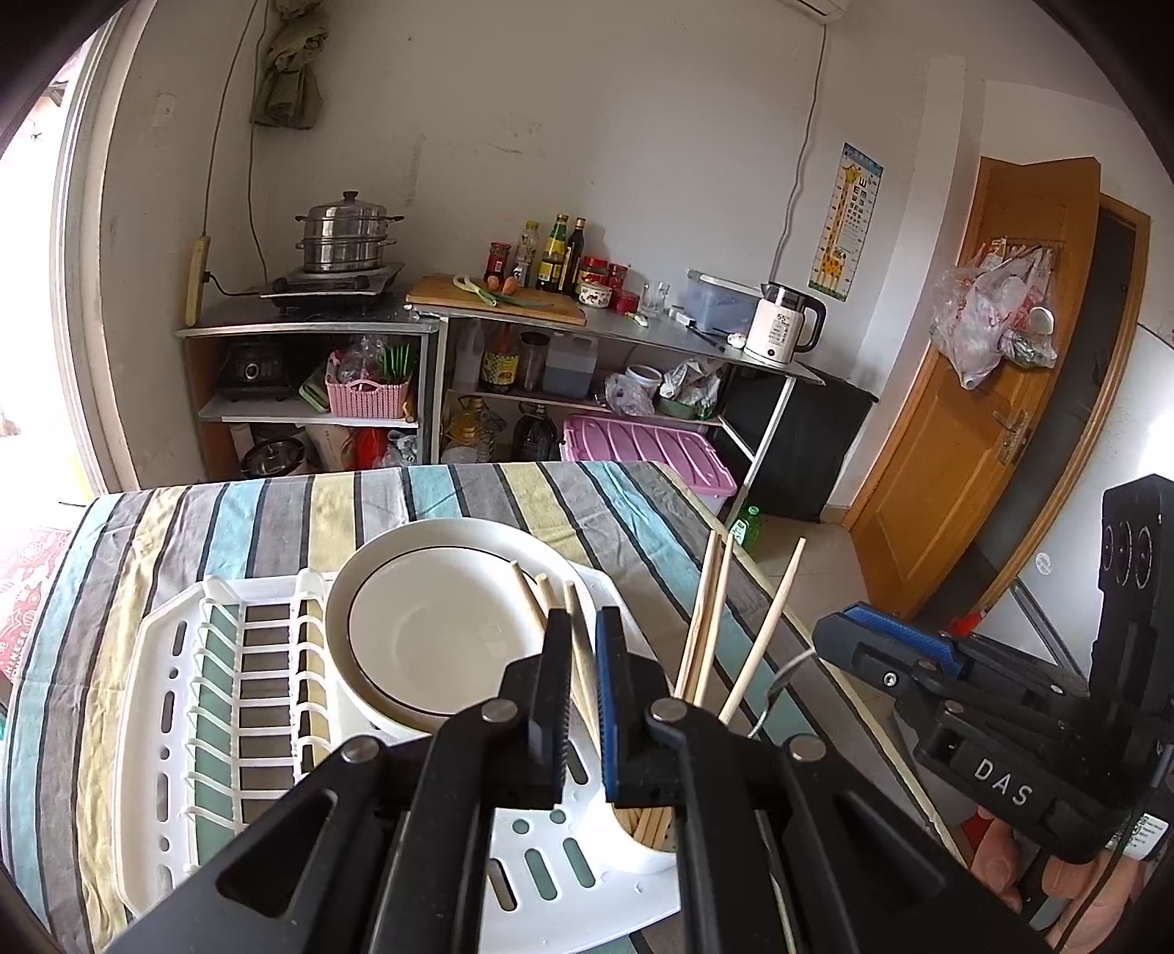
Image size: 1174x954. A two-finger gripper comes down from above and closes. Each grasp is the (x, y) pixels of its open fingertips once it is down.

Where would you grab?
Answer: [[759, 677], [790, 699]]

